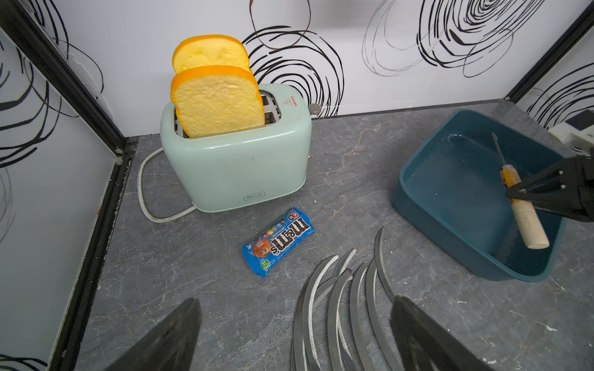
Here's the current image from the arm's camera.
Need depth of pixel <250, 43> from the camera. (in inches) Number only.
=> 17.3
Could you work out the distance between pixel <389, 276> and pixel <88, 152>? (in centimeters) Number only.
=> 63.8
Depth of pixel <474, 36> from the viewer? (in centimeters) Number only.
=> 52.5
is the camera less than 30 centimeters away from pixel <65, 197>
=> no
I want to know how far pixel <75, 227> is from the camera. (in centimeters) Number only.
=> 38.4
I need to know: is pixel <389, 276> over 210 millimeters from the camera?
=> yes
